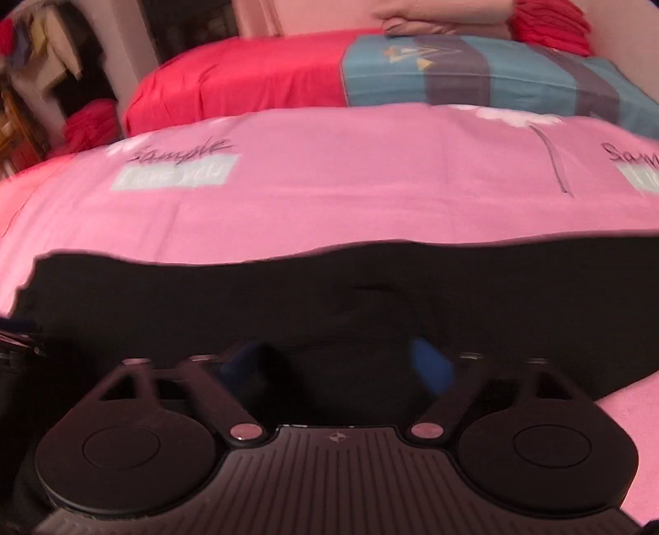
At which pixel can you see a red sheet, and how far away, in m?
[246,78], 0.696 m

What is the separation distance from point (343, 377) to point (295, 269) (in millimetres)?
77

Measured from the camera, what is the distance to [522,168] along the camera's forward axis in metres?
0.214

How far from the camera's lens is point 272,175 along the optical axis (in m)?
0.267

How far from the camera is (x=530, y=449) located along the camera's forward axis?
0.145 ft

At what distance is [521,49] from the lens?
63.4 cm

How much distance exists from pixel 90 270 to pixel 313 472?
0.995ft

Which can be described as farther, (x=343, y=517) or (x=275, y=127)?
(x=275, y=127)

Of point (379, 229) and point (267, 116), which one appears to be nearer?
point (379, 229)

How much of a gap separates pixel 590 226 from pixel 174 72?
1.167 m

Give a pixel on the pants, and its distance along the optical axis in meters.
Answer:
(329, 288), 0.172 meters

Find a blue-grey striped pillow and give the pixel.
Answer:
(473, 69)

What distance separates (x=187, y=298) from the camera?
0.642 feet

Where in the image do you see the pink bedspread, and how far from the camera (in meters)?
(329, 176), 0.250 meters

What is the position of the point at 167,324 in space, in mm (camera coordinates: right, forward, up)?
(-114, 183, -39)

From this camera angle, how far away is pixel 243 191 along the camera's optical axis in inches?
10.36

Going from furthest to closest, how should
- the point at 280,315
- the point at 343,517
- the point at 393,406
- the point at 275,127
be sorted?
the point at 275,127 → the point at 280,315 → the point at 393,406 → the point at 343,517

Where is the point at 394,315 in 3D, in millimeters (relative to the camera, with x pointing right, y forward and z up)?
(29, 152, -24)

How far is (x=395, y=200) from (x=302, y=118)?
172 millimetres

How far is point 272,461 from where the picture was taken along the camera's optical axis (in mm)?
48

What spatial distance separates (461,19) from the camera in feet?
2.258
